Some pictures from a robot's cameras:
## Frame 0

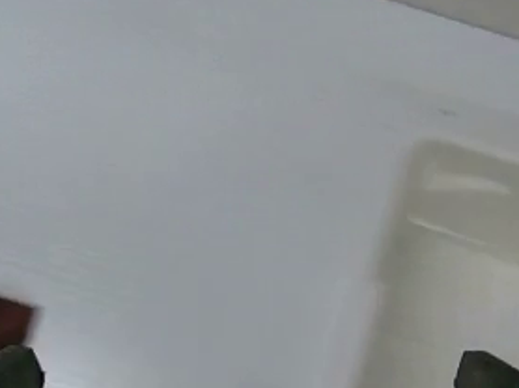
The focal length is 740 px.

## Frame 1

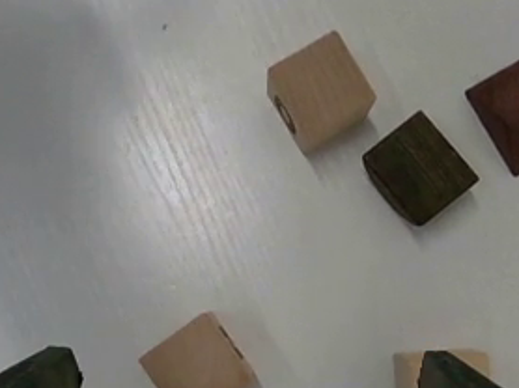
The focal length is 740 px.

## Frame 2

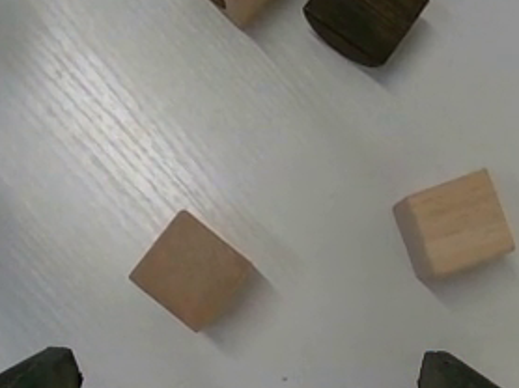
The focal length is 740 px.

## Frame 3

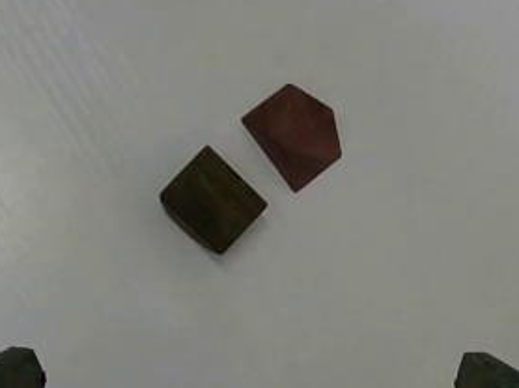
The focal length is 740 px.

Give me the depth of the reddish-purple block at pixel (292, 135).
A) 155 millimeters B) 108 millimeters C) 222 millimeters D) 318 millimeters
D
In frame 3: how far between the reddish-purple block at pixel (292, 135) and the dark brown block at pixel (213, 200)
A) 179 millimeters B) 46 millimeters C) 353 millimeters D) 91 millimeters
B
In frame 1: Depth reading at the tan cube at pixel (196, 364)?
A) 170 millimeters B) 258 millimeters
B
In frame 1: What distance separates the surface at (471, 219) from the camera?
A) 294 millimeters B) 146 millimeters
A
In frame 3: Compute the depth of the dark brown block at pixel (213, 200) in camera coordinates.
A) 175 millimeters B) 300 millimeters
B
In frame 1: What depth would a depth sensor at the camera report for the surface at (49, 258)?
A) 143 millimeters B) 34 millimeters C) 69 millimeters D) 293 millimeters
D
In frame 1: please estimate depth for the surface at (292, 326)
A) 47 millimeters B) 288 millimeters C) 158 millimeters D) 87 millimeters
B
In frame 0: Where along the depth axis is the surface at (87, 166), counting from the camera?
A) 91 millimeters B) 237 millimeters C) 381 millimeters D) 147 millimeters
C
